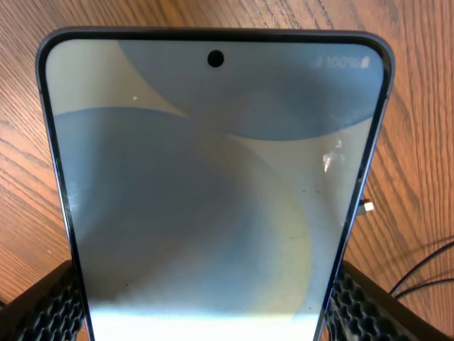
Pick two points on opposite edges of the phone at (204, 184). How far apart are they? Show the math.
Actual size ~ 7.5 cm
Endpoints: (58, 184), (362, 184)
Size in the image = 362 - 58 = 304 px
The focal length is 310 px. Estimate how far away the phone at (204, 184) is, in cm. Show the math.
Depth = focal length * actual size / size in the image = 310 * 7.5 / 304 = 7.6 cm
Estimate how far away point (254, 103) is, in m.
0.068
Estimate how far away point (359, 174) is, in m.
0.073
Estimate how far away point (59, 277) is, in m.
0.080
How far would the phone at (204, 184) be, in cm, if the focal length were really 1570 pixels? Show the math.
Depth = focal length * actual size / size in the image = 1570 * 7.5 / 304 = 38.7 cm
